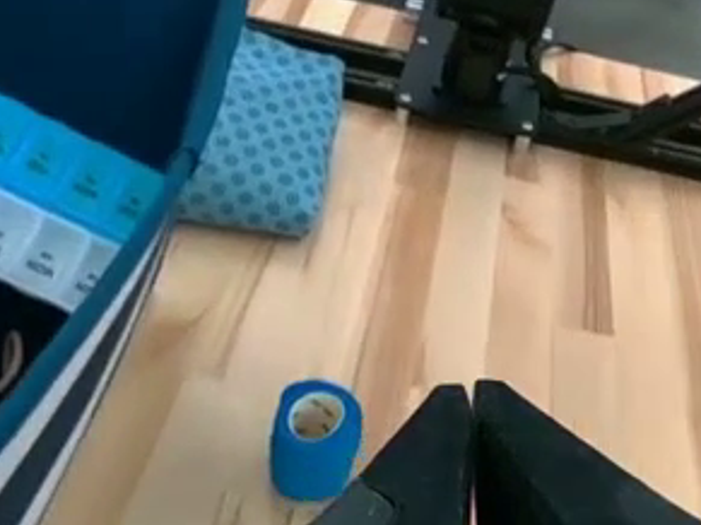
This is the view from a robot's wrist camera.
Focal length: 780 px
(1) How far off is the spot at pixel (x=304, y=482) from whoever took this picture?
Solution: 15.9in.
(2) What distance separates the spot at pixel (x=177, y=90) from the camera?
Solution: 16.3in.
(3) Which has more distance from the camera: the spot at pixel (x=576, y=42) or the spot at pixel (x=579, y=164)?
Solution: The spot at pixel (x=576, y=42).
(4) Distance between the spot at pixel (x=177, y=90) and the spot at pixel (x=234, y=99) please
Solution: 6.2in.
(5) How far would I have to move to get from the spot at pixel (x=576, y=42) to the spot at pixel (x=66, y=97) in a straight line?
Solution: 103.2in.
